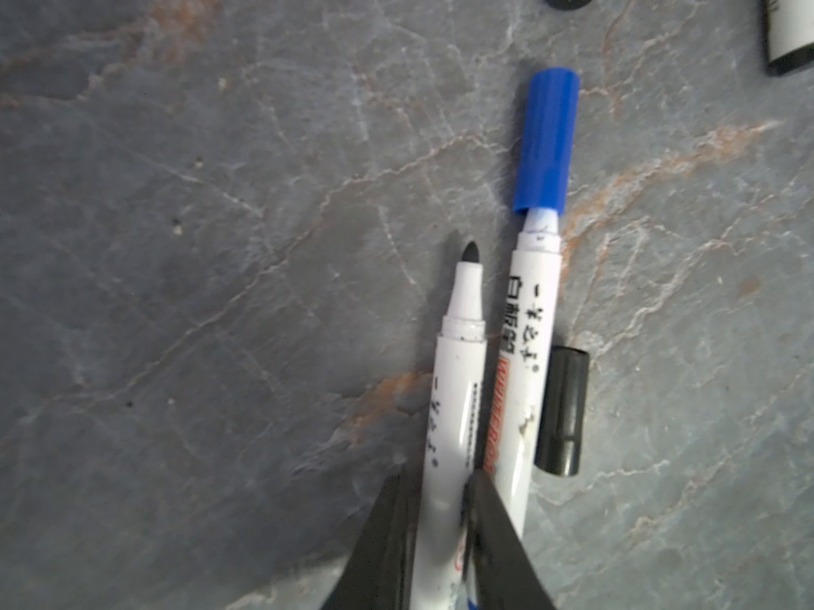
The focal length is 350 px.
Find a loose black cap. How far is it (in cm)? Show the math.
Pixel: (562, 409)
Edge pixels: (555, 474), (573, 348)
Size in the image = √((573 - 555)² + (474 - 348)²) = 127 px
Physical size ≈ 3.5 cm
Depth = focal length × physical size / size in the image = 350 × 3.5 / 127 = 9.6 cm
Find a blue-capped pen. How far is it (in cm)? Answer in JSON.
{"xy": [525, 338], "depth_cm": 9.4}
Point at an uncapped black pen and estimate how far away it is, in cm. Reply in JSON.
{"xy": [458, 401], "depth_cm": 9.1}
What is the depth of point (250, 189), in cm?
8.5
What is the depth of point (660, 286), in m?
0.118
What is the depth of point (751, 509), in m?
0.141
